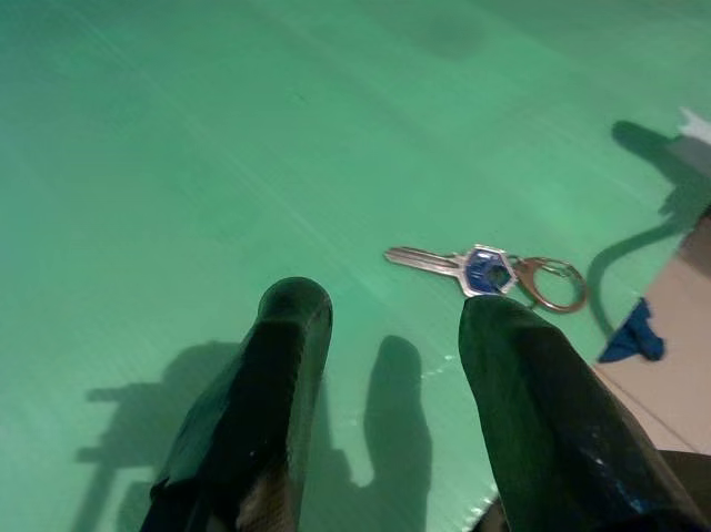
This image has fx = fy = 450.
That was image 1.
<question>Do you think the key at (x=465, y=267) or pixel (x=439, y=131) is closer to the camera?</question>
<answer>key at (x=465, y=267)</answer>
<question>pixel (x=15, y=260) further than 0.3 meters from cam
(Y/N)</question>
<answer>N</answer>
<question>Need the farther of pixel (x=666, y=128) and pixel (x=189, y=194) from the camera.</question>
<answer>pixel (x=666, y=128)</answer>
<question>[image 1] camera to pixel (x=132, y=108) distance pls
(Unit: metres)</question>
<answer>0.221</answer>
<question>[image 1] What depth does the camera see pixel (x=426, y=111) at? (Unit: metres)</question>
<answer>0.235</answer>
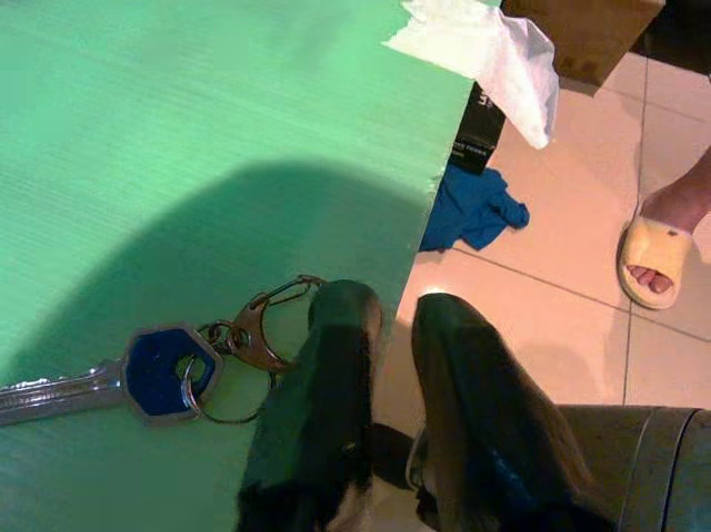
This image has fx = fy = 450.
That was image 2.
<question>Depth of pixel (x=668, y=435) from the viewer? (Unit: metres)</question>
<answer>0.180</answer>
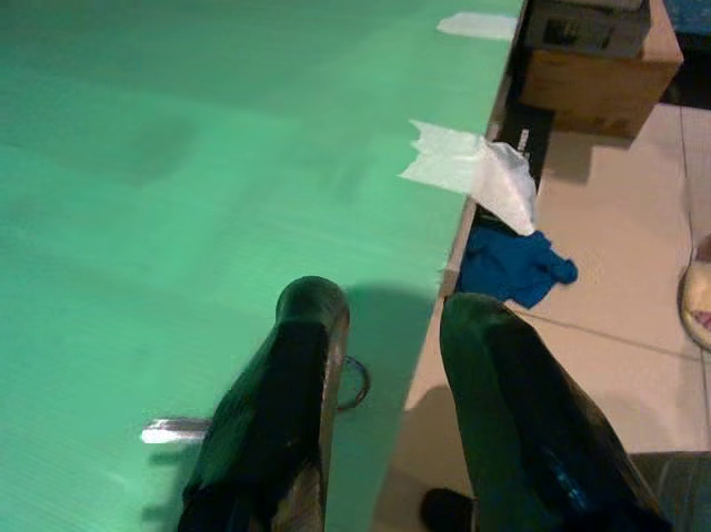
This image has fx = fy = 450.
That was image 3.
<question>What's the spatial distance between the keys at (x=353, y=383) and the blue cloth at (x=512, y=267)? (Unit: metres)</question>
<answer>0.738</answer>
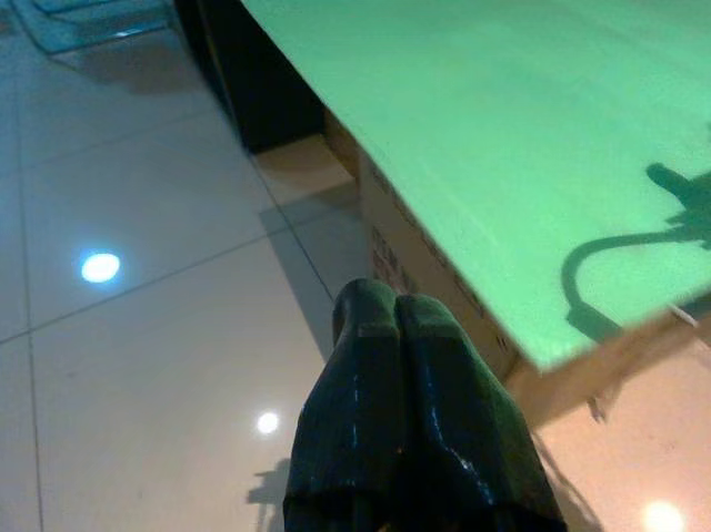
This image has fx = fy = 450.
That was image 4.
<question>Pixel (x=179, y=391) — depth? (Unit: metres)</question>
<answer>0.786</answer>
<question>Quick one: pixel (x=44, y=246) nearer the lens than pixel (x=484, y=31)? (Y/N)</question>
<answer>N</answer>
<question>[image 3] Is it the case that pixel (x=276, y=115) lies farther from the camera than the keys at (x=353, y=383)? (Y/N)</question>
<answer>Y</answer>
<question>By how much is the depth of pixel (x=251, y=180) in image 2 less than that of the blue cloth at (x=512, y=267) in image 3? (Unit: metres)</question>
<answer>0.714</answer>
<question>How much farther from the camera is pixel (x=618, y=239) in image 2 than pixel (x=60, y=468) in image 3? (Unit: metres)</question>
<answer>0.713</answer>
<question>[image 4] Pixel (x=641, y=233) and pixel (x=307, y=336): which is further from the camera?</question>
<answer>pixel (x=307, y=336)</answer>
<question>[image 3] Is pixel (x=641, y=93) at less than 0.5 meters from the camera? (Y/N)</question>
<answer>N</answer>
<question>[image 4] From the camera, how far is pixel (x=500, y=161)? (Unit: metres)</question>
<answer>0.272</answer>
